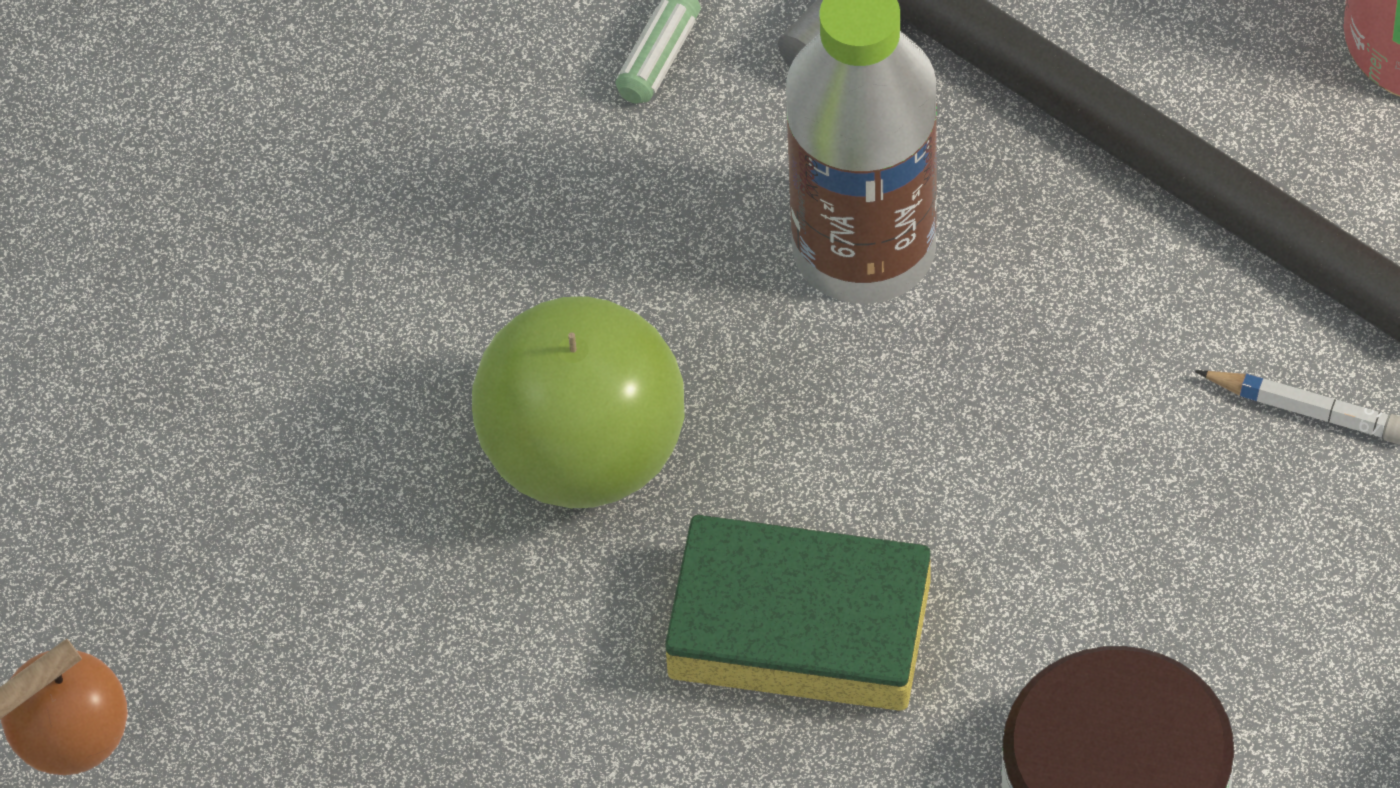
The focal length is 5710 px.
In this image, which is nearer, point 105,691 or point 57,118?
point 105,691

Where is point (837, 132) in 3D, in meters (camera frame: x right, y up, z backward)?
(0.052, 0.098, -2.148)

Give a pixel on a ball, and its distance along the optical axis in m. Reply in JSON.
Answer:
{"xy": [69, 719], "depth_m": 1.917}

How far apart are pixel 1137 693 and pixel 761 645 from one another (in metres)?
0.14

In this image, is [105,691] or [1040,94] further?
[1040,94]

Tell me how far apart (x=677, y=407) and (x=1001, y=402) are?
0.444 feet

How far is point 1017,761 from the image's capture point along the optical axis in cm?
209.2

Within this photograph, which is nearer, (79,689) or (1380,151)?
(79,689)

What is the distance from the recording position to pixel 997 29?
7.473 feet

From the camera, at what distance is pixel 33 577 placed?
218.8 cm

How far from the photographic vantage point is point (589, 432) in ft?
7.02

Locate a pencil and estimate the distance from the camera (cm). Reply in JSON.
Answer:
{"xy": [1308, 404], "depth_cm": 219.9}

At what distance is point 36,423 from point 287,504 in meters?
0.11

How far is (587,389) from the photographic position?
2.14m

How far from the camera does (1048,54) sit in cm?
227.0

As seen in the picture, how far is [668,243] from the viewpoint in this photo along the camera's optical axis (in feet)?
7.41

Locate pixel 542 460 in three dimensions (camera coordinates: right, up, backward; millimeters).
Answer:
(-59, -25, -2146)

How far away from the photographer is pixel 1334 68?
2.29 m

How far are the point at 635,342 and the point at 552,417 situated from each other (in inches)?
1.75
